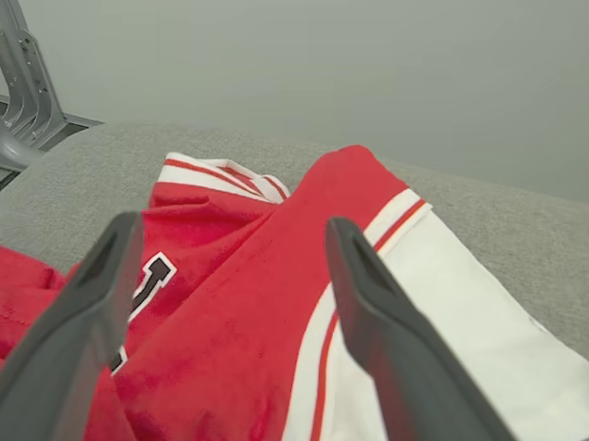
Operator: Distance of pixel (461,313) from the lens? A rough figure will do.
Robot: 20 cm
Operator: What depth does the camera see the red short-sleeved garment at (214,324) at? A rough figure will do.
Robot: 16 cm
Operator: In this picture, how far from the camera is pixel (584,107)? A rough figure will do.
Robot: 53 cm
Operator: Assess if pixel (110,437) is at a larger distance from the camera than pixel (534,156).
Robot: no
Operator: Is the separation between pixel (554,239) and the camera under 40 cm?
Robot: yes
